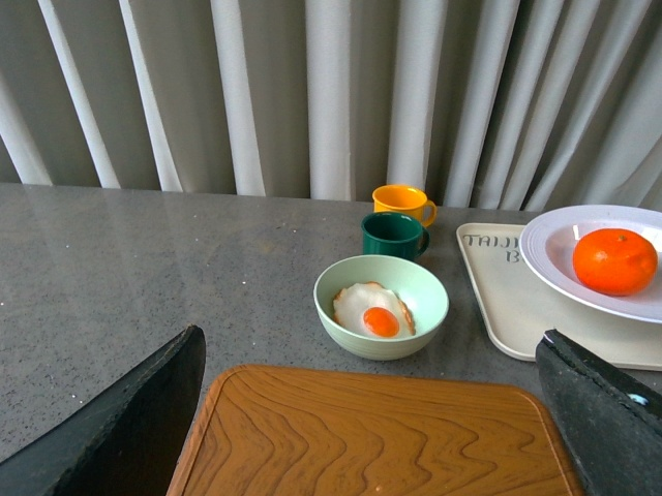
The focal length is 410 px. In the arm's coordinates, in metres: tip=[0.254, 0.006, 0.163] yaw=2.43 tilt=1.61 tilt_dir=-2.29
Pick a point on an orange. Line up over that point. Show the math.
Orange: pixel (614, 260)
Going straight down, the gripper lands: below the image
Gap right in the image ≈ 0.289 m
Gap up in the image ≈ 0.284 m
Image right, in the arm's axes = (cos(yaw), sin(yaw)) = (cos(2.43), sin(2.43)) = (-0.757, 0.653)
Image up, in the arm's axes = (-sin(yaw), cos(yaw)) = (-0.653, -0.757)
Move = gap right × image right + gap up × image up = 0.289 × (-0.757, 0.653) + 0.284 × (-0.653, -0.757) = (-0.404, -0.026) m
Target = tip + move = (0.254, 0.006) + (-0.404, -0.026) = (-0.150, -0.020) m
Distance to move = √((-0.404)² + (-0.026)²) = 0.405 m
Already lined up (within 0.02 m)? 0.405 ≥ 0.02, so no
